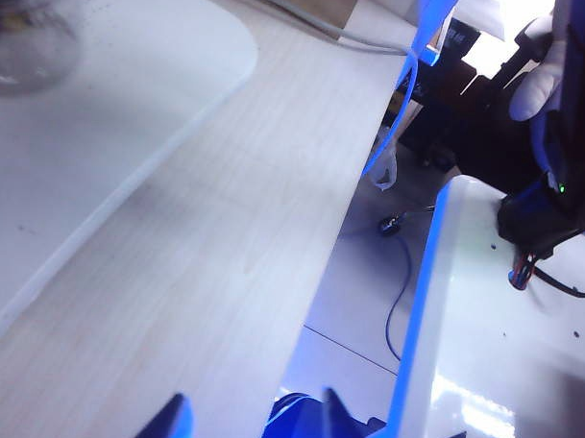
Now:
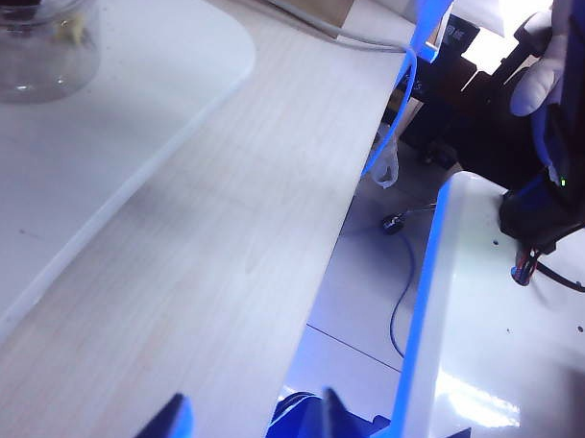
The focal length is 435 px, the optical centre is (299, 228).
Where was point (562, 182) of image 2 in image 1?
[561, 189]
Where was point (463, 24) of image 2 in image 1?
[464, 28]
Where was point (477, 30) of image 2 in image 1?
[478, 34]
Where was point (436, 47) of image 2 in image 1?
[437, 50]
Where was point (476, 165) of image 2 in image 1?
[475, 169]
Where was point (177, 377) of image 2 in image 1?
[174, 375]
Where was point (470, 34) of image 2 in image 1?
[470, 37]
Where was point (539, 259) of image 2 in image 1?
[536, 264]
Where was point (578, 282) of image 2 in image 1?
[575, 288]
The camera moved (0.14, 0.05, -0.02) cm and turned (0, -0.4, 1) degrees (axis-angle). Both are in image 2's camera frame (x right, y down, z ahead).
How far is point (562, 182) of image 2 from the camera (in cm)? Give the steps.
In image 1: (561, 189)
Lens distortion: small
Without the rotation = (561, 189) rotated by (0, 0.4, -1) degrees = (564, 184)
Shift in x = 564 − 562 = 2 px, too small to triangulate
Estimated depth ≈ 34.5 cm
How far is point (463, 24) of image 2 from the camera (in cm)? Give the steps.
In image 1: (464, 28)
Lens distortion: small
Without the rotation = (464, 28) rotated by (0, 0.4, -1) degrees = (464, 25)
Shift in x = 464 − 463 = 1 px, too small to triangulate
Estimated depth ≈ 117.1 cm
